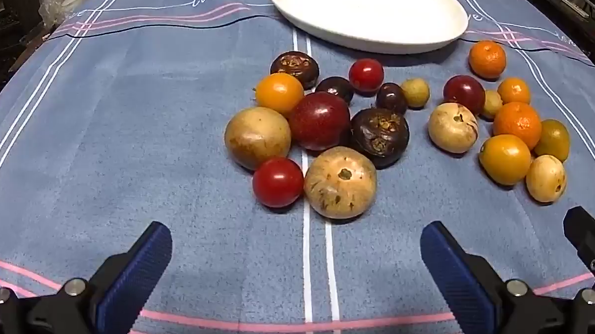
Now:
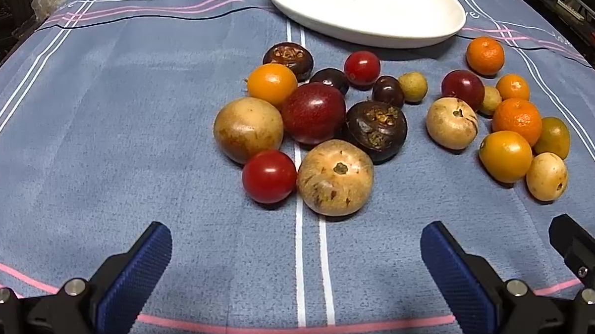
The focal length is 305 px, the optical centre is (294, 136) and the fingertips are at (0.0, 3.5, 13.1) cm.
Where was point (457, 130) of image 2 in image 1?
[458, 135]
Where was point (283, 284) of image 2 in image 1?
[291, 283]
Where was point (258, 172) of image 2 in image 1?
[268, 178]
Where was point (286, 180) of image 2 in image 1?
[294, 186]
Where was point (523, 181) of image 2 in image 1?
[523, 183]
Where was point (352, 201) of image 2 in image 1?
[356, 205]
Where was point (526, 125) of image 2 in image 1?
[526, 129]
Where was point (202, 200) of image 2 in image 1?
[215, 205]
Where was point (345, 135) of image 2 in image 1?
[349, 141]
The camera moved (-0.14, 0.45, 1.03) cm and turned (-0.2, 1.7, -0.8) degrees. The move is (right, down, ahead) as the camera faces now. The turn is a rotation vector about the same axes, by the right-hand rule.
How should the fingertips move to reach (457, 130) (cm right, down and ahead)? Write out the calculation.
Same point in image 1: (458, 135)
Lens distortion: large, but it mostly cancels out here
With the camera's turn undone = (458, 135) rotated by (0.2, -1.7, 0.8) degrees = (447, 136)
Disparity in x = 447 - 457 = -10 px
Pixels from centre = 447 - 294 = 153 px
Depth = (focal length * move right - pixels from centre * move ahead) / disparity = (305 * (-0.14) - 153 * 1.03) / (-10) = (-42.7 - 157.59) / (-10) = -200.29 / (-10) = 20.0 cm
Right of the camera: about 11.8 cm
Down from the camera: about -0.4 cm
Offset = (right, down, depth) - fingertips = (11.8, -0.4, 20.0) - (0.0, 3.5, 13.1) = (11.8, -3.9, 6.9) cm
Would closing now pinch that exact spot? no
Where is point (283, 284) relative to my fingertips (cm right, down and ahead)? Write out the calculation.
Same point in image 1: (291, 283)
Lens distortion: too large to triangulate
Estimated depth: about 13.9 cm
Right of the camera: about -0.6 cm
Down from the camera: about 7.4 cm
Offset = (right, down, depth) - fingertips = (-0.6, 7.4, 13.9) - (0.0, 3.5, 13.1) = (-0.6, 3.9, 0.8) cm
Would closing now pinch that exact spot? no
